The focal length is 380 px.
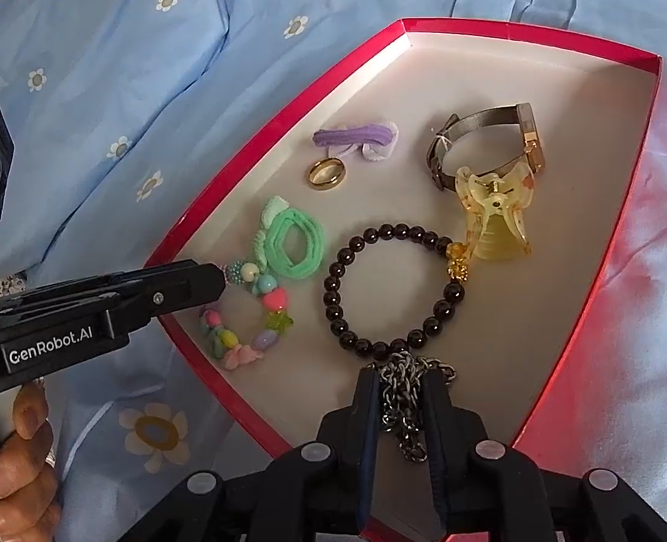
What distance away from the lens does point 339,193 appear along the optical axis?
207mm

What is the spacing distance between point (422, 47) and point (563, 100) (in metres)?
0.138

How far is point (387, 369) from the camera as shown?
133mm

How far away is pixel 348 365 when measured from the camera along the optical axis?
14.8 centimetres

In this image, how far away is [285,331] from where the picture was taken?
0.170 metres

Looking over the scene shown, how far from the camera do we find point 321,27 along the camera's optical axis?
42.7 centimetres

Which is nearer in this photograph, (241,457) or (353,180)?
(241,457)

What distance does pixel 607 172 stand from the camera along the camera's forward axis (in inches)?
5.45

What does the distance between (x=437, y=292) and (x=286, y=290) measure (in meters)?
0.074

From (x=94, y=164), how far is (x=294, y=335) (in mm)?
566

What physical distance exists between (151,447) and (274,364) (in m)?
0.082

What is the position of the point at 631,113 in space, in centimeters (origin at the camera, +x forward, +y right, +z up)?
(14.7, 16.2, 9.3)

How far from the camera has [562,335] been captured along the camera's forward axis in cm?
11.1

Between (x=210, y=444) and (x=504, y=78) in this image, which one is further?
(x=504, y=78)

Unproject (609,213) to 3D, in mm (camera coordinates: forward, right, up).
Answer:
(127, 116, 26)

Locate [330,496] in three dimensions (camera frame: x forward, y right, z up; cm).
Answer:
(6.6, -0.2, -4.5)

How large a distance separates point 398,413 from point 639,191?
14.8cm

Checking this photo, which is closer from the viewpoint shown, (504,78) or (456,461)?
(456,461)

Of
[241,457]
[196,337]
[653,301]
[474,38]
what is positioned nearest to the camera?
[653,301]

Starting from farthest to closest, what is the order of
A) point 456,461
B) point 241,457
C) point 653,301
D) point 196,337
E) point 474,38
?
point 474,38 > point 196,337 > point 241,457 > point 653,301 > point 456,461

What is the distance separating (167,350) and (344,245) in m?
0.120

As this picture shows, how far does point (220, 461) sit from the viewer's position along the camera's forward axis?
0.149 meters

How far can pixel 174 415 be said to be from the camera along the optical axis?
0.177m
